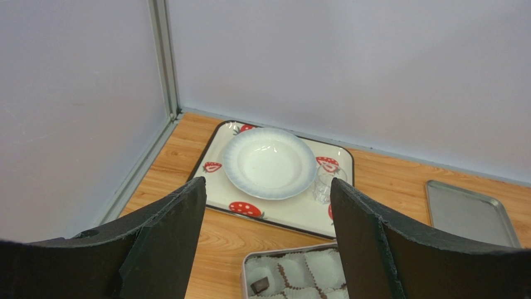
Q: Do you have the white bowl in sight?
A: yes
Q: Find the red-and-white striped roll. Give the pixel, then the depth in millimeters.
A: no red-and-white striped roll in this image
